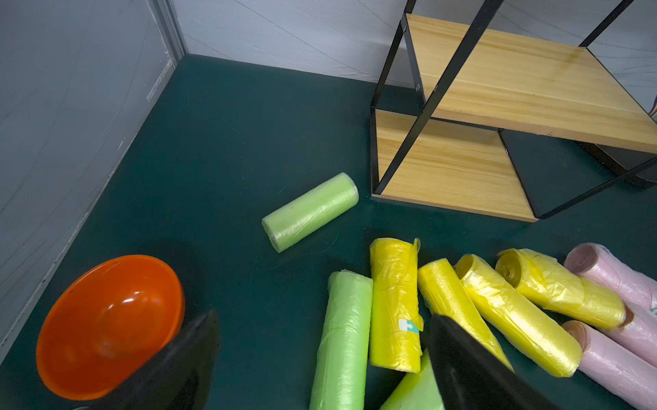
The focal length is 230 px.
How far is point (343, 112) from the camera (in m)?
0.474
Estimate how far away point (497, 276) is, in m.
0.283
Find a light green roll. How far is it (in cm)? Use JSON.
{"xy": [316, 208], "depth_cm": 31.0}
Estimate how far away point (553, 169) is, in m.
0.464
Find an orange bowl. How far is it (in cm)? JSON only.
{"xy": [115, 318], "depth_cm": 23.9}
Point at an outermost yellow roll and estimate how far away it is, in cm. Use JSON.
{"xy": [528, 328], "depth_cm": 26.4}
